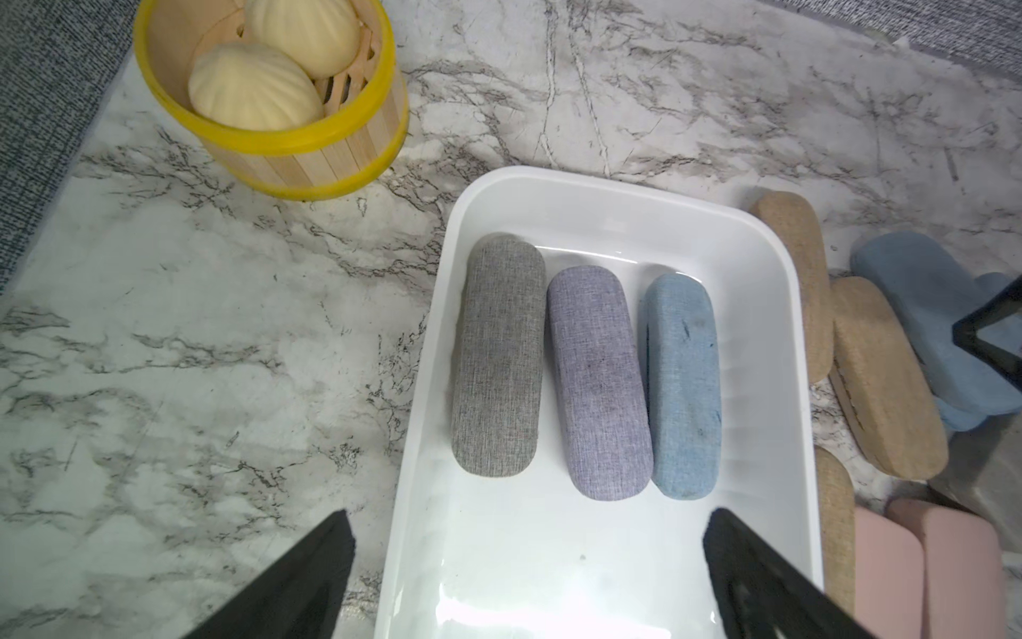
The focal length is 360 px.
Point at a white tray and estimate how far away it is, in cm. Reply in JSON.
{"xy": [512, 557], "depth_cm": 24.8}
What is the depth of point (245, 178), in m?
0.27
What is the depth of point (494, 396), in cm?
23.5
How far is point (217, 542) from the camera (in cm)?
23.1
